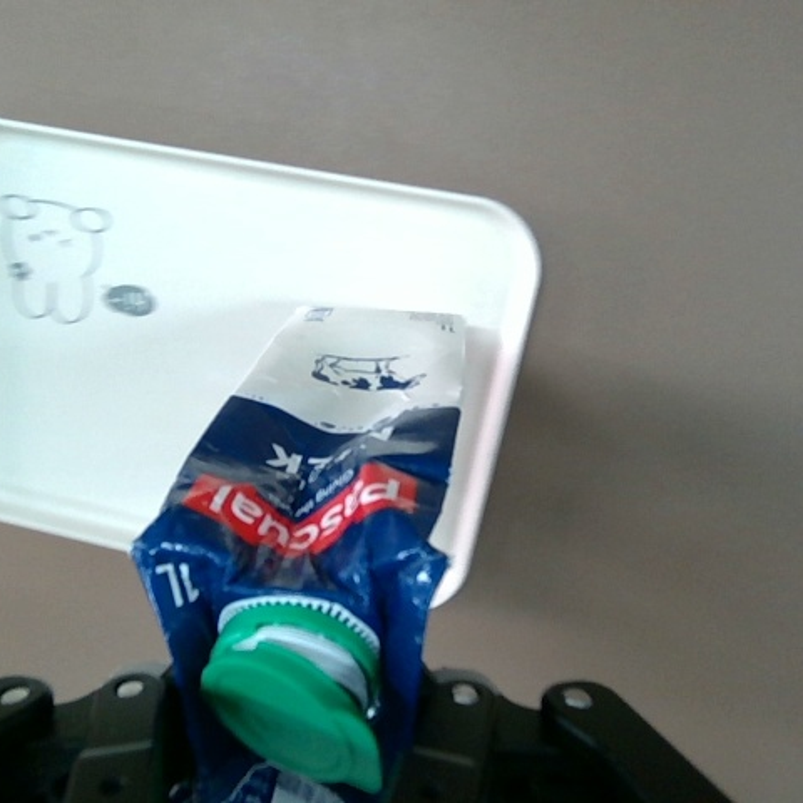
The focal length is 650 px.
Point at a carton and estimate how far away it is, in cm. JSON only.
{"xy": [318, 485], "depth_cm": 12.4}
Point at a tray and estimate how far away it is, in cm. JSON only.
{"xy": [151, 335], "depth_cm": 34.3}
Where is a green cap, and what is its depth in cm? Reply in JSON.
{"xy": [298, 696], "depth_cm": 9.7}
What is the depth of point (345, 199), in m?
0.310
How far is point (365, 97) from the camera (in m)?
0.299
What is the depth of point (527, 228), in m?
0.298
